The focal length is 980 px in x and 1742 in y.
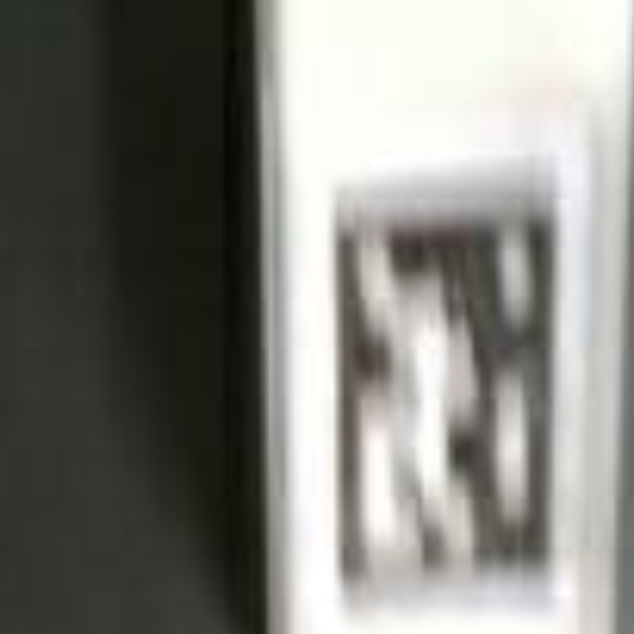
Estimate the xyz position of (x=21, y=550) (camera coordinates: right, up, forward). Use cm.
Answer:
(-3.5, -1.6, 11.5)

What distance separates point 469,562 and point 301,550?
15 millimetres

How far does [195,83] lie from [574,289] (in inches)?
1.77

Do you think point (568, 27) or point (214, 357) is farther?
point (214, 357)

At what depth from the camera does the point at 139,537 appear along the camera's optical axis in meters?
0.117

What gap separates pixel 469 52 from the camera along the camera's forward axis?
0.266 feet

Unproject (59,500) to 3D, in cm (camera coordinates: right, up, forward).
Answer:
(-3.0, -1.2, 11.5)

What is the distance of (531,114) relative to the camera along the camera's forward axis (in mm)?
83

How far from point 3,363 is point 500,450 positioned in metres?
0.058

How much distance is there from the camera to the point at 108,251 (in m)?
0.111

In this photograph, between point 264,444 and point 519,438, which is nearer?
point 519,438

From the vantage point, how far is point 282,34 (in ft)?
0.262

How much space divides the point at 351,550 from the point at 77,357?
4.1cm

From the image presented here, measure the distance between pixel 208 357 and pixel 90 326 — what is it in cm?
1.4

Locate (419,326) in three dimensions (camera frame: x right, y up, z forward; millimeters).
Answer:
(9, 0, 84)

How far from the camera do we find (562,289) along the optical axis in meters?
0.085

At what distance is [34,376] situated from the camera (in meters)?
0.112

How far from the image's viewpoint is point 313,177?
82mm

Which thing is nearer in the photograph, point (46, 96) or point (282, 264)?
point (282, 264)

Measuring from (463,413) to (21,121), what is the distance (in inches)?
2.09

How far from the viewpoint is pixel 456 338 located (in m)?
0.085
